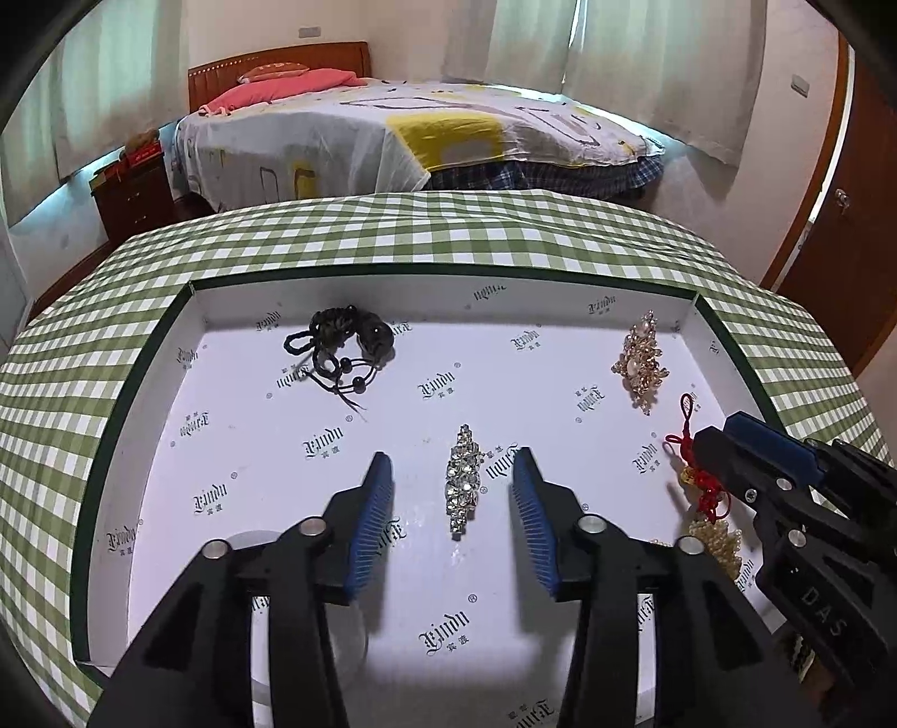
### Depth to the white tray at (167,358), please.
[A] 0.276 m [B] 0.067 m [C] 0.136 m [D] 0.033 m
[C] 0.136 m

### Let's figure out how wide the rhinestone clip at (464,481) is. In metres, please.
0.014 m

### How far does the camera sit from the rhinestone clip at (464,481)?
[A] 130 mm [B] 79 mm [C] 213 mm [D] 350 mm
[A] 130 mm

